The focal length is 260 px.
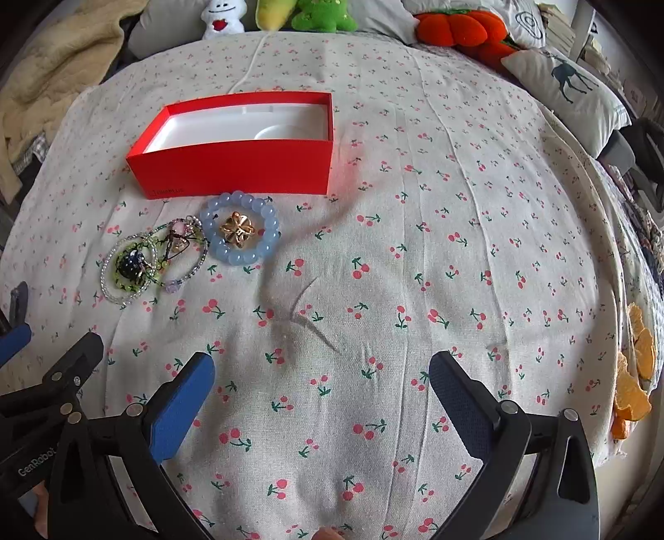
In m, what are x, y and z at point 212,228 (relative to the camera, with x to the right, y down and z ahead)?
(-0.092, -0.043, 0.193)

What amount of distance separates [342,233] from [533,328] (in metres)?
0.188

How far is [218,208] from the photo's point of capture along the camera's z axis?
201 millimetres

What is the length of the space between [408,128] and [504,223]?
0.160 m

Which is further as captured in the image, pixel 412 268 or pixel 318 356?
pixel 412 268

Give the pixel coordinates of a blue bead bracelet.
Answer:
[265, 241]

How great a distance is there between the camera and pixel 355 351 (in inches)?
5.82

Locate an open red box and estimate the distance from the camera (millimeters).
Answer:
(233,165), 179 millimeters

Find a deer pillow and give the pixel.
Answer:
[569, 91]

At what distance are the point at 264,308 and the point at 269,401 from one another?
6.2 centimetres

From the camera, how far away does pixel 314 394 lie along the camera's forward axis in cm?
13.7

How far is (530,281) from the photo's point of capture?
186mm

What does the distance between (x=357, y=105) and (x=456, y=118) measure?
0.164 metres

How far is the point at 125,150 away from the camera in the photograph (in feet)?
0.751

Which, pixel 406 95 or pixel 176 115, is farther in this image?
pixel 406 95

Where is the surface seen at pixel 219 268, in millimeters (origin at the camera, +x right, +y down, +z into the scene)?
(-79, -9, 180)

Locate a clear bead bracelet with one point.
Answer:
(110, 290)

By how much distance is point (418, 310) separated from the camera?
167 millimetres

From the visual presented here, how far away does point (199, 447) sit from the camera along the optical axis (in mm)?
114

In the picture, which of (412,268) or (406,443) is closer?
(406,443)

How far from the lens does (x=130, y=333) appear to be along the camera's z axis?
0.478 ft
